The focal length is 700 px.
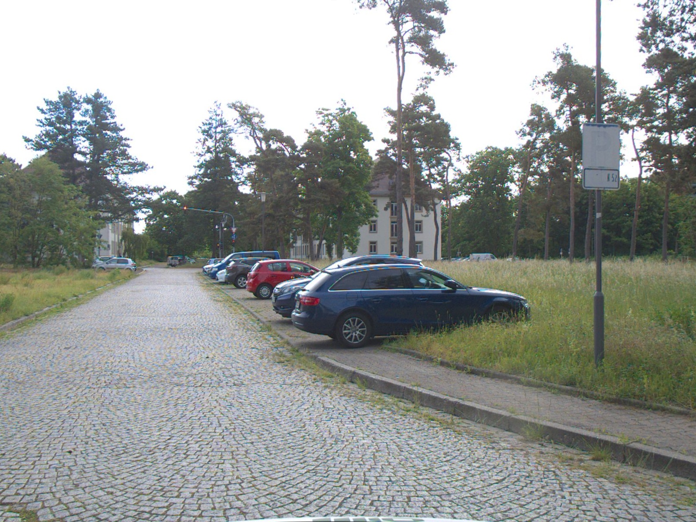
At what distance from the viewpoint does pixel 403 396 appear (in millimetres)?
8557

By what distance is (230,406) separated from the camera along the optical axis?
294 inches

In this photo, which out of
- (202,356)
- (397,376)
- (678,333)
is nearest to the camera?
(678,333)

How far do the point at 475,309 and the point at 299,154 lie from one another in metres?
59.9

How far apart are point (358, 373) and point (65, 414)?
3.97 metres

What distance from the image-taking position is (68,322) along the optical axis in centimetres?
1852

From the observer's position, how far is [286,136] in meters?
70.9

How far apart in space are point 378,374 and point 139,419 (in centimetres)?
357

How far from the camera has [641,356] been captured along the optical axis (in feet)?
26.8

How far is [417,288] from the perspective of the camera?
1293 centimetres

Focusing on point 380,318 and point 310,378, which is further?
point 380,318

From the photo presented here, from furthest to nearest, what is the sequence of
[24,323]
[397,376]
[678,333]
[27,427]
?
[24,323] → [397,376] → [678,333] → [27,427]

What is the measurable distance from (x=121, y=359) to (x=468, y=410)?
20.1 ft

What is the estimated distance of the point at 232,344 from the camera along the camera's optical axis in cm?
1346

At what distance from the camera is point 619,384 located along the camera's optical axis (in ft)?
25.4

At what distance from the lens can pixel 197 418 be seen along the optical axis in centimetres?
698

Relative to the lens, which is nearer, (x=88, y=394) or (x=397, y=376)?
(x=88, y=394)

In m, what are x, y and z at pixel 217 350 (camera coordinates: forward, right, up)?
(12.50, -2.34, -1.53)

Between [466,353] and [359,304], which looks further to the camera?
[359,304]

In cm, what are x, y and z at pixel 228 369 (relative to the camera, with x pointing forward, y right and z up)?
(1028, -175, -151)

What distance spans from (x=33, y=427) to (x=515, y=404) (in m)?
4.87

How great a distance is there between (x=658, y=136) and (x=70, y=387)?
223 feet

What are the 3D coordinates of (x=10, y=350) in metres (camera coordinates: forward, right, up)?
(12.97, -6.30, -1.59)
